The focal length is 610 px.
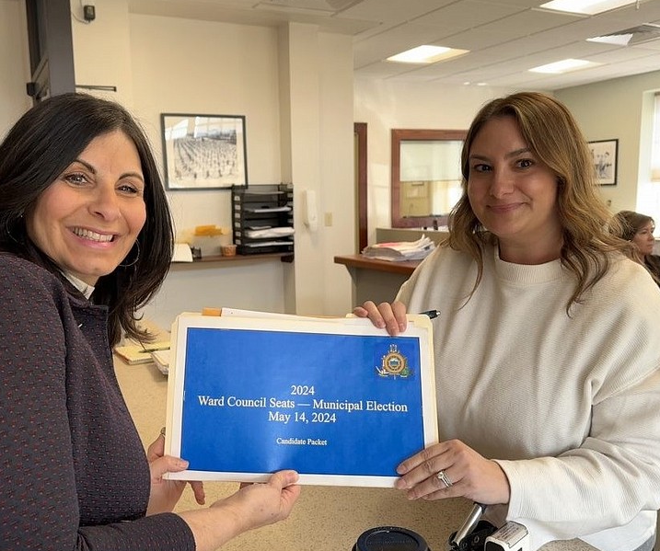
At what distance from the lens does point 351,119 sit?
16.4 ft

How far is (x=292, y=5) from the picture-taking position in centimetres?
404

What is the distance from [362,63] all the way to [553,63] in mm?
1959

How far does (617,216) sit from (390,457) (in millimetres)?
816

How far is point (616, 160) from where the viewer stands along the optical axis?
23.6 feet

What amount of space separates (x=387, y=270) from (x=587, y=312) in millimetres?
2485

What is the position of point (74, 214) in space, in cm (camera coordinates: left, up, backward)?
(34, 8, -82)

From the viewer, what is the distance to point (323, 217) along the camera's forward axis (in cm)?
492

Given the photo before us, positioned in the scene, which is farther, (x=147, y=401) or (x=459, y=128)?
(x=459, y=128)

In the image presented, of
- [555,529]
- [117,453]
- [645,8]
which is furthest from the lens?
[645,8]

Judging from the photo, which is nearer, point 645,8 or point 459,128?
point 645,8

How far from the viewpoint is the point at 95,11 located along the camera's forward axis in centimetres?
370

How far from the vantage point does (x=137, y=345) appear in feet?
7.23

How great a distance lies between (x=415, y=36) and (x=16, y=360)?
16.2 feet

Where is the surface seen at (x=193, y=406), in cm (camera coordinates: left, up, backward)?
(20, -19, -91)

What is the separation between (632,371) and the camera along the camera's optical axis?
1087 millimetres

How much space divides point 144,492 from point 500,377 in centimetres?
74

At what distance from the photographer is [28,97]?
12.5ft

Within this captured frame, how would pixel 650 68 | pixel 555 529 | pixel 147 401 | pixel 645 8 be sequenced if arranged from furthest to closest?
pixel 650 68 → pixel 645 8 → pixel 147 401 → pixel 555 529

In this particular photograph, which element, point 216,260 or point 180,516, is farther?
point 216,260

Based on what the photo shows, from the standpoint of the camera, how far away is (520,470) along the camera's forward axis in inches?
39.3

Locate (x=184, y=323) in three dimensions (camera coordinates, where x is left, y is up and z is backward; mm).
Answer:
(219, -72, -918)

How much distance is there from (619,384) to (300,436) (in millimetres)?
583
